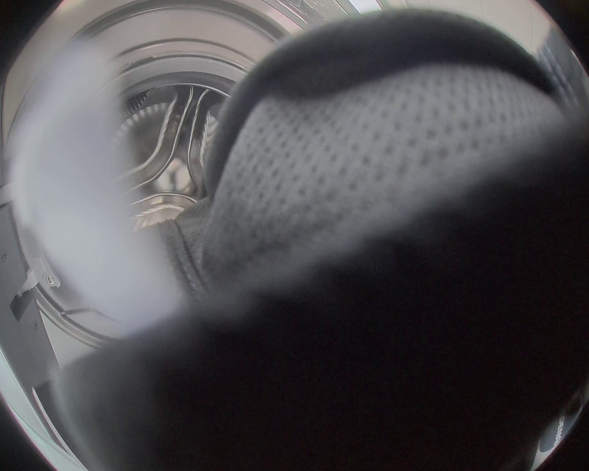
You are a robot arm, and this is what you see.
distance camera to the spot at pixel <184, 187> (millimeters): 362
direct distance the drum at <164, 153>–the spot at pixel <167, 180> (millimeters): 64
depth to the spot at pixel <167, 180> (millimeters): 324
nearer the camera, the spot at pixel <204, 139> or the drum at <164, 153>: drum at <164, 153>
